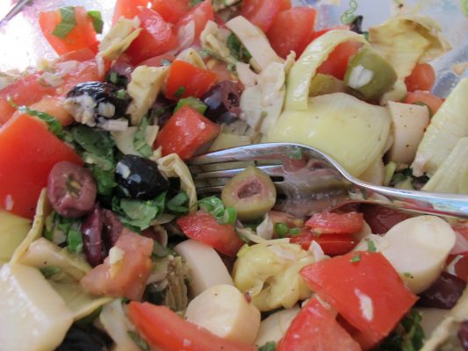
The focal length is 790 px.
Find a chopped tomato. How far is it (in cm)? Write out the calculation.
Location: (362, 291)
Edges: (314, 263), (402, 316)
Span in pixels = sqrt((402 - 314)^2 + (316 - 263)^2) = 103 px
Actual span: about 3.0 cm
Depth = focal length * actual span / span in pixels = 790 * 3.0 / 103 = 23.0 cm
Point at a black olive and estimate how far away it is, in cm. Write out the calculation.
Location: (104, 98)
Edges: (74, 87), (127, 107)
Span in pixels = sqrt((127 - 74)^2 + (107 - 87)^2) = 57 px
Actual span: about 2.0 cm
Depth = focal length * actual span / span in pixels = 790 * 2.0 / 57 = 27.7 cm
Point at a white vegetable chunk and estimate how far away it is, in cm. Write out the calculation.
Location: (416, 249)
Edges: (356, 249), (453, 245)
Span in pixels = sqrt((453 - 356)^2 + (249 - 245)^2) = 97 px
Actual span: about 3.1 cm
Depth = focal length * actual span / span in pixels = 790 * 3.1 / 97 = 25.2 cm
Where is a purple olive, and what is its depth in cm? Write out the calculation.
Location: (93, 237)
Edges: (93, 266), (96, 204)
Span in pixels = sqrt((96 - 93)^2 + (266 - 204)^2) = 62 px
Actual span: about 2.1 cm
Depth = focal length * actual span / span in pixels = 790 * 2.1 / 62 = 26.8 cm
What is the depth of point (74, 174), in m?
0.268
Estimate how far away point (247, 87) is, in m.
0.305
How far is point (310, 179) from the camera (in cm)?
27.9
